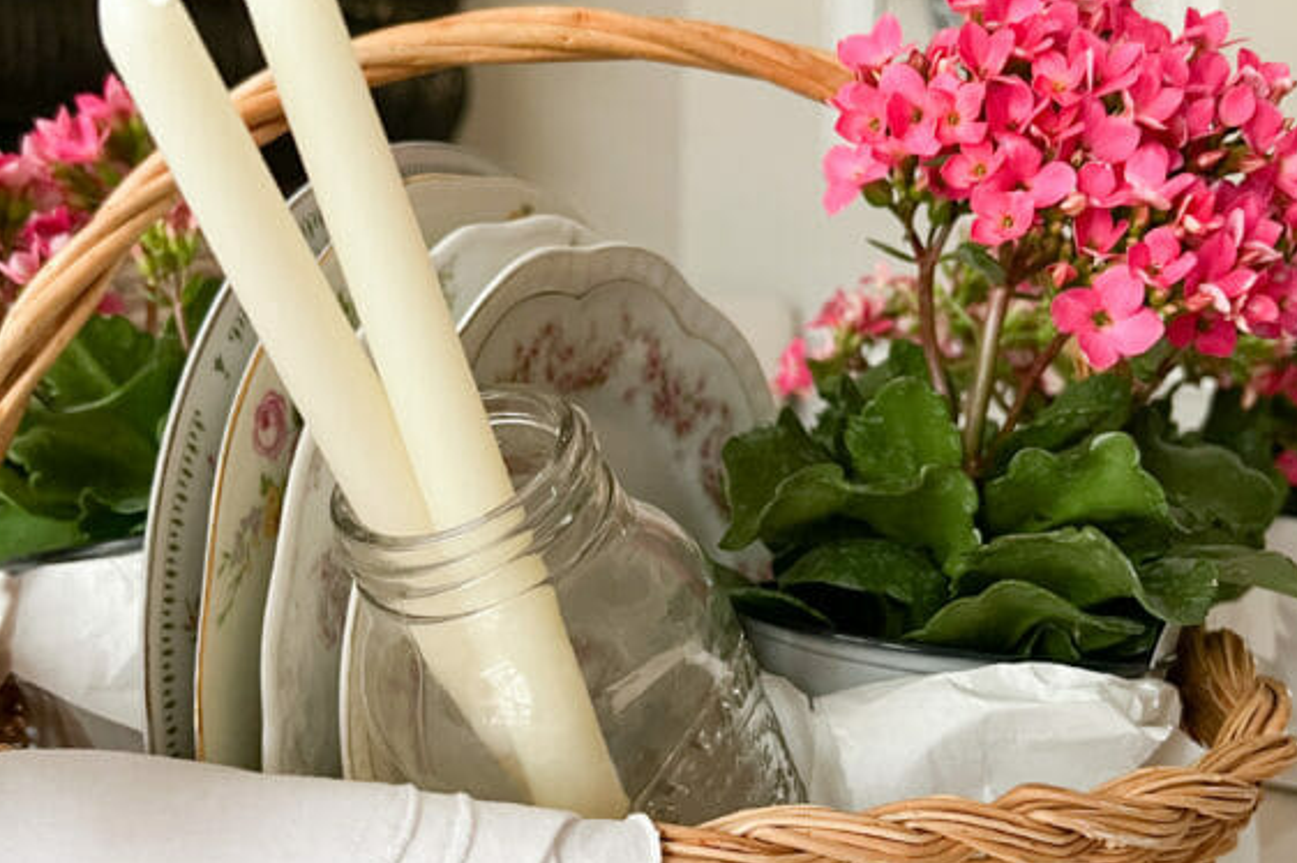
In the comparison between the cream colored candle near (407, 321) and the white tissue paper near (977, 730), the closer to the camera is the cream colored candle.
For the glass mason jar, the width is 9 centimeters.
In this image, the depth of the glass mason jar is roughly 51 centimeters.
The estimated depth of the white china plate near (211, 423) from the camera is 55 centimeters.
